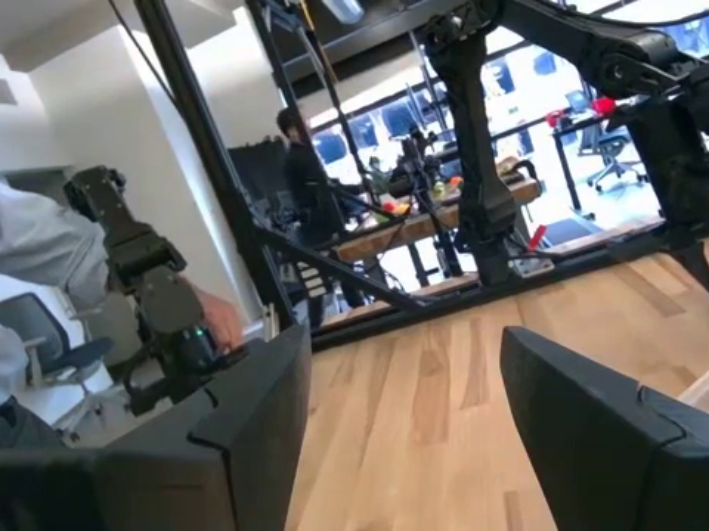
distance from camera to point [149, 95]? ~3.89 m
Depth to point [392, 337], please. ~0.76 m
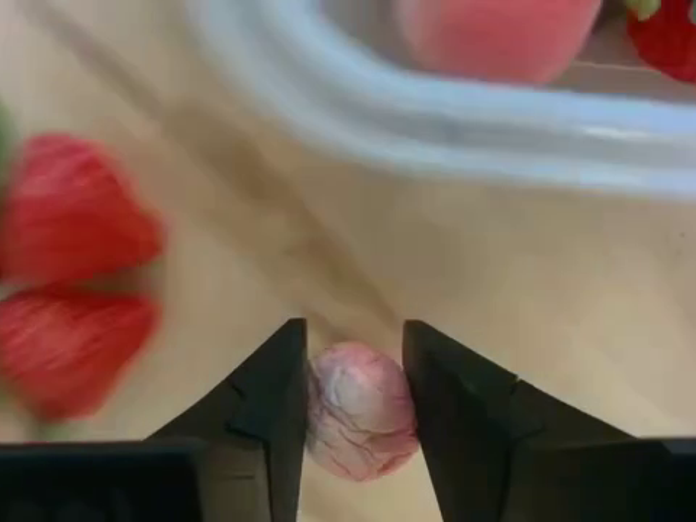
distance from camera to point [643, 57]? ~0.10 m
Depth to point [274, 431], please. ~0.06 m
